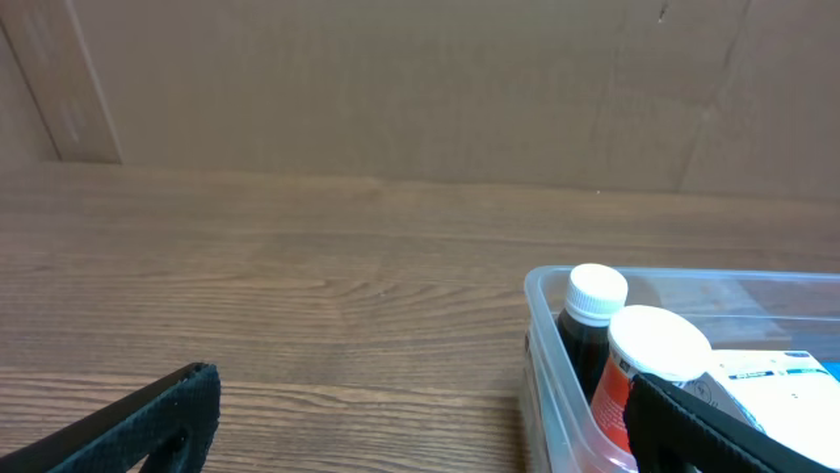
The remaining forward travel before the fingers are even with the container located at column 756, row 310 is 16 cm.
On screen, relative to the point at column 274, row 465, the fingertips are higher.
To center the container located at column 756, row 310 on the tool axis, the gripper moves 22 cm to the right and 9 cm down.
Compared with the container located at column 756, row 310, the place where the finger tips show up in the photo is lower.
